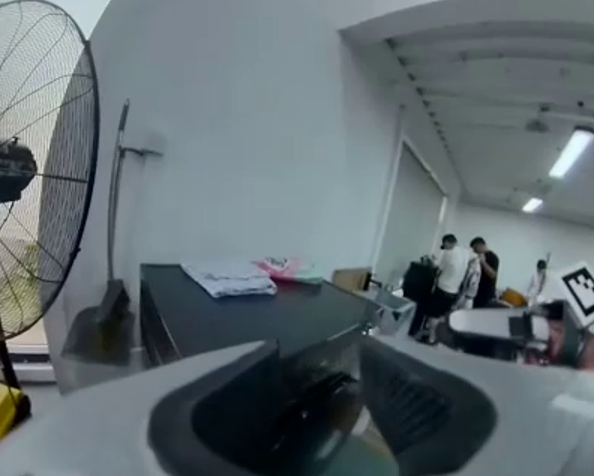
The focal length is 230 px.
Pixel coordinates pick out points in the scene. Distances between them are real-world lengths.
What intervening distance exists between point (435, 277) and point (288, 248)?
2624 mm

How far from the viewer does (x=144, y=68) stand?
2.035 feet

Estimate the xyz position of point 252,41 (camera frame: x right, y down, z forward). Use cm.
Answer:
(-22.0, -91.7, 84.5)

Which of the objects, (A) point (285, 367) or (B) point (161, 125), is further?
(B) point (161, 125)

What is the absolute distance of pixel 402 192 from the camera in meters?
2.610

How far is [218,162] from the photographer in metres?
0.937

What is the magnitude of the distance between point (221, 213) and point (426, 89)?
2.311m

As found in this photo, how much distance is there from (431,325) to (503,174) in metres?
2.859

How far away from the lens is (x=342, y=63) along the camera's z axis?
1.266 metres

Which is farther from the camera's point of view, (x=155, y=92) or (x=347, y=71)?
(x=347, y=71)

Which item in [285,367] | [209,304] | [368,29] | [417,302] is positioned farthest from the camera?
[417,302]

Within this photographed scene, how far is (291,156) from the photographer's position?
1206 millimetres

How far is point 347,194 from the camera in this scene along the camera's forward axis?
5.425 ft

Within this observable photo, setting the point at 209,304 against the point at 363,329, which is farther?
the point at 363,329

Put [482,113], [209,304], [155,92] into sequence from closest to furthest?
[209,304], [155,92], [482,113]

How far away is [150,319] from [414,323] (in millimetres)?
3622

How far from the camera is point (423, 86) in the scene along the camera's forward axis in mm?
1783

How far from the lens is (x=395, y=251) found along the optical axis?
113.59 inches

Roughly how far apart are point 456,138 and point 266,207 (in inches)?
118.09

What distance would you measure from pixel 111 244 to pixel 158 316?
483 mm

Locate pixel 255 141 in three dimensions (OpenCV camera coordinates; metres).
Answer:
(-0.202, -0.462, 1.031)

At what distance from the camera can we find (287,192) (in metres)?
1.250

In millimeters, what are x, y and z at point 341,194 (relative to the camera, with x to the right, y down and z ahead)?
(322, -317, 1604)
